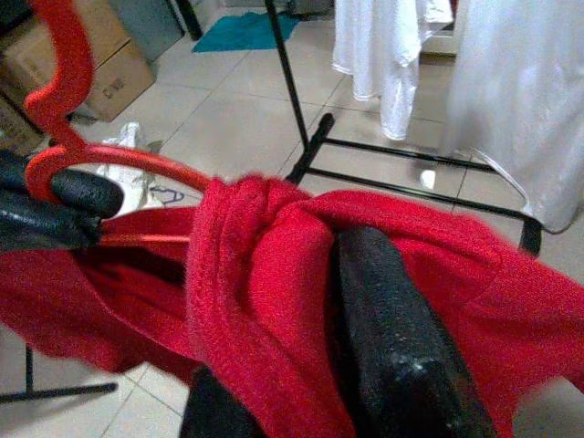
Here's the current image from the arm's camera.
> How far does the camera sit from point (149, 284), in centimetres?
Around 15.4 cm
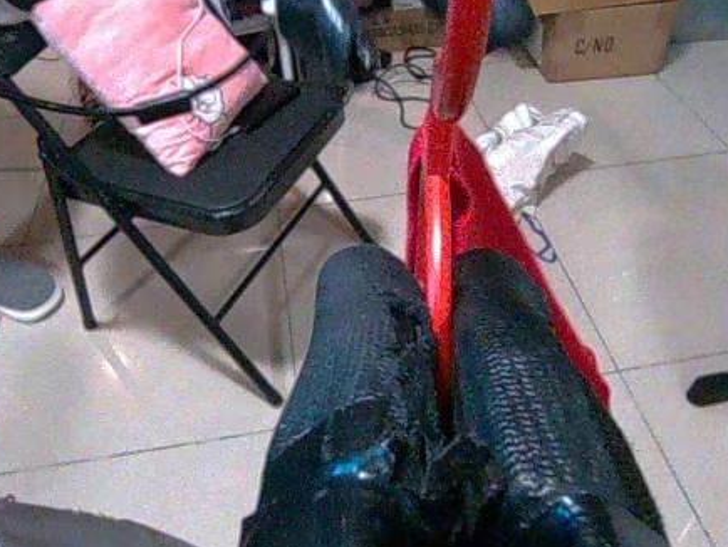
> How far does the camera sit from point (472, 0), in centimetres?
Around 6.7 cm
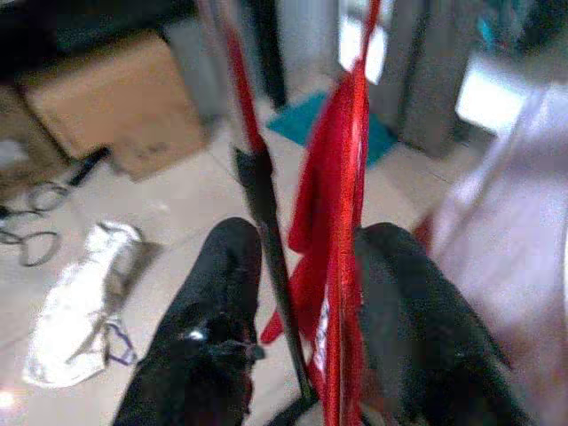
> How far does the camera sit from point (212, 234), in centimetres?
Around 9.6 cm
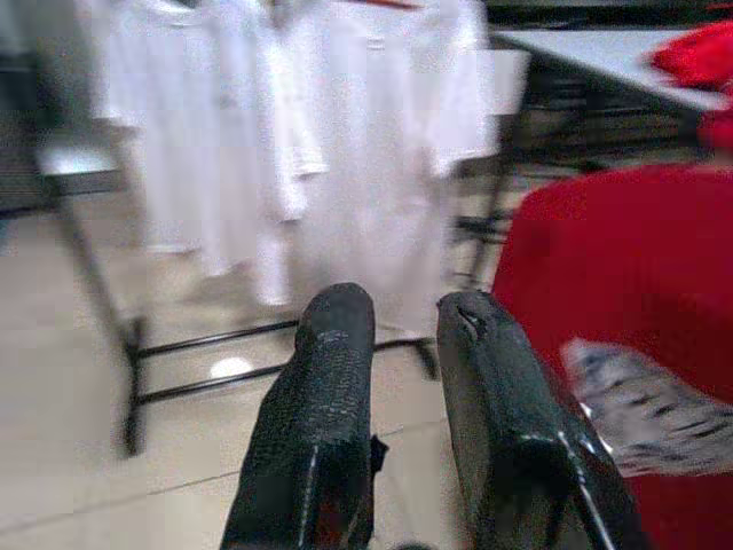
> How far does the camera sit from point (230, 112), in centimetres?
Around 70.3 cm
